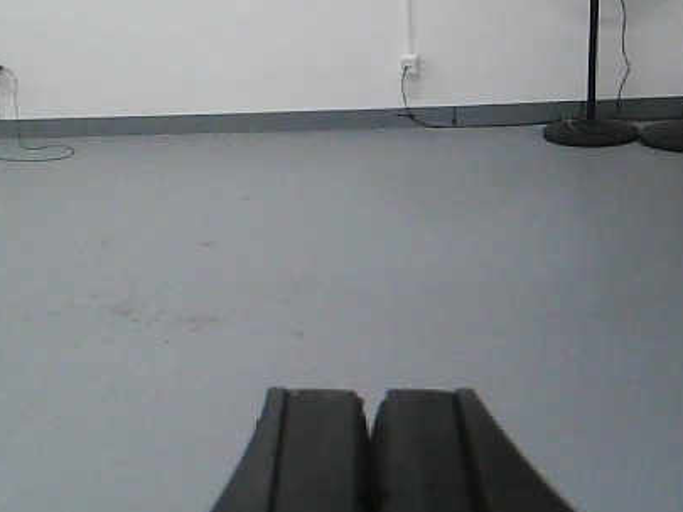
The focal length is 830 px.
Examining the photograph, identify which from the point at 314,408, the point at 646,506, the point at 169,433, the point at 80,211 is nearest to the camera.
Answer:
the point at 314,408

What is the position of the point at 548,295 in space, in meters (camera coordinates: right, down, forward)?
(0.541, 0.104, 2.174)

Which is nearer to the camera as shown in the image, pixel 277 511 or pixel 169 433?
pixel 277 511

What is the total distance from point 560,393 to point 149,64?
9.083 ft

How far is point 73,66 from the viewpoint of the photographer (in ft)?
12.84

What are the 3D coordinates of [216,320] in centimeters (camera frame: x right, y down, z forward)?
(-32.6, 16.9, 218.9)

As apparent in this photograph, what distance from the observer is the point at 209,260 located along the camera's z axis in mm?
2566

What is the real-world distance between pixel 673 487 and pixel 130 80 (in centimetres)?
315.0

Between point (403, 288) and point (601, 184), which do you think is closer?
point (403, 288)

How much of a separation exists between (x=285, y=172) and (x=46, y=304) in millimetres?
1220

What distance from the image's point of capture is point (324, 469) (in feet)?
0.38

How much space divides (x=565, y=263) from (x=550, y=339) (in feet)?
1.45

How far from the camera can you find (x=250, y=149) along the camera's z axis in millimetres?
3661

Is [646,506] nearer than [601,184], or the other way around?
[646,506]

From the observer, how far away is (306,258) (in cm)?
252.3

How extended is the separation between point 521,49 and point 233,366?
2.28 m

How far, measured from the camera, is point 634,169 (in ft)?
9.97

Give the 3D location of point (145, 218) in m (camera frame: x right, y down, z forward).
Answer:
(-0.688, -0.134, 2.956)

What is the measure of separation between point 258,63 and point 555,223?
69.72 inches

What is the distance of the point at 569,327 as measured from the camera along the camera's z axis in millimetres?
2010

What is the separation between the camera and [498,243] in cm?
250.9

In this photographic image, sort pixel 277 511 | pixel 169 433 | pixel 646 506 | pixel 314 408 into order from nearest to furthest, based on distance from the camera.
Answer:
1. pixel 277 511
2. pixel 314 408
3. pixel 646 506
4. pixel 169 433

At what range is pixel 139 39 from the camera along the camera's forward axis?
12.555 ft
